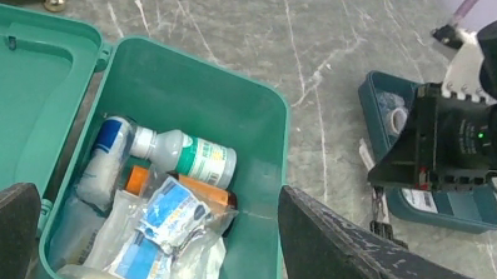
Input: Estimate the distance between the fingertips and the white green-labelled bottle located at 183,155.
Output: roughly 30.6 centimeters
